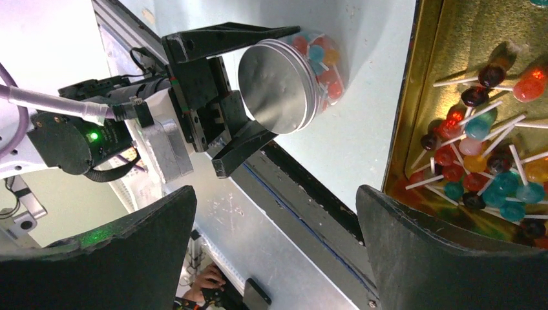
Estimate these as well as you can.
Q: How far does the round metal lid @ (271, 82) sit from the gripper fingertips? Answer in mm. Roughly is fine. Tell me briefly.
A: Around 117 millimetres to the round metal lid @ (271, 82).
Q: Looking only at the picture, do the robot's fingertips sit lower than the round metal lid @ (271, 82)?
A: Yes.
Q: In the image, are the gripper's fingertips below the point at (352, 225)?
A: No.
